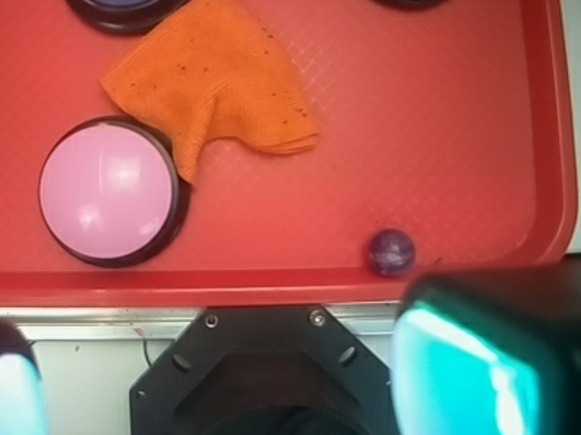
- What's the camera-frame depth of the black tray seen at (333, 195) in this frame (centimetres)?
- I can't tell, because I don't see any black tray.
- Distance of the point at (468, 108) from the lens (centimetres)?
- 30.2 cm
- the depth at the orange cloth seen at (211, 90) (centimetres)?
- 24.0 cm
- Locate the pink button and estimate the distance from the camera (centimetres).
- (112, 187), 23.6 cm
